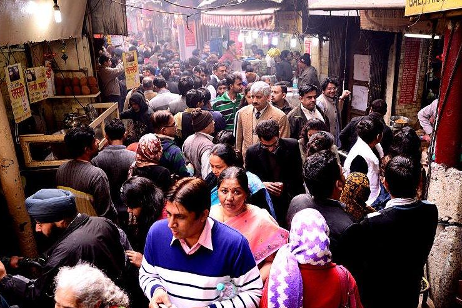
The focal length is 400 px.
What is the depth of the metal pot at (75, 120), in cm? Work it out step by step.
Edges: (63, 122), (86, 122)
Actual size ≈ 37.6 cm
Size in the image = 86 - 63 = 23 px
Depth = focal length · actual size / size in the image = 400 · 37.6 / 23 = 653.9 cm
